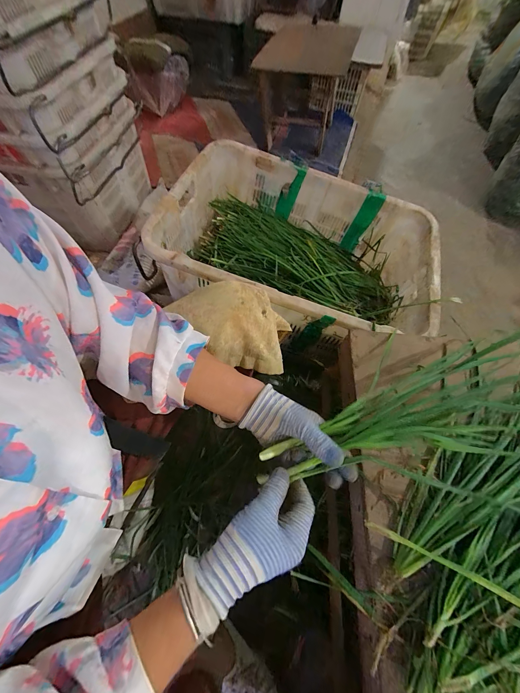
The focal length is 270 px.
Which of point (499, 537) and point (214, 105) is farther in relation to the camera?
point (214, 105)

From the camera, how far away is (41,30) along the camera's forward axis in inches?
25.37

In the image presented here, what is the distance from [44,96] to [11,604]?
0.96 m

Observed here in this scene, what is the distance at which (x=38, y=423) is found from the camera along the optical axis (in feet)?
0.66

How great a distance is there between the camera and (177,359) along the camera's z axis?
32.3 centimetres

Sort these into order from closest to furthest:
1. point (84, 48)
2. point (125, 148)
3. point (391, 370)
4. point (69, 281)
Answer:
point (69, 281) < point (391, 370) < point (84, 48) < point (125, 148)

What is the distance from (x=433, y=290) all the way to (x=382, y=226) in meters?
0.31

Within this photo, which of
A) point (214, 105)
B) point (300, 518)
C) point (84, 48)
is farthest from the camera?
point (214, 105)

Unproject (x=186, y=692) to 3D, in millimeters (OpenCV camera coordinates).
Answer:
(-105, 496, 381)

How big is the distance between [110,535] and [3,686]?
12.8cm

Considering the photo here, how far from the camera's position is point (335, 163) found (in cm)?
158.4

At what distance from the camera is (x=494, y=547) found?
12.72 inches

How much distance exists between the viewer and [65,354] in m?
0.24

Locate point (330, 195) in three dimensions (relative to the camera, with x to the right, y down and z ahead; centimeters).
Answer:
(21.2, -45.5, 80.2)

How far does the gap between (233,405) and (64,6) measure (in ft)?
3.57

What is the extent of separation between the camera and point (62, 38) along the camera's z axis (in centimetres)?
69.1

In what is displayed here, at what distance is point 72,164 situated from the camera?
0.79 metres

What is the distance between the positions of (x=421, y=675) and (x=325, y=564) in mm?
123

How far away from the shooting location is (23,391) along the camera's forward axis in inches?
7.51

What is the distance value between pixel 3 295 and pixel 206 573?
0.27m

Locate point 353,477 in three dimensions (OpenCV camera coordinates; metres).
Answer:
(0.110, 0.154, 0.313)

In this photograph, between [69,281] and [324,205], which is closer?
[69,281]

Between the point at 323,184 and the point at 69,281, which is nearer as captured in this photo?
the point at 69,281
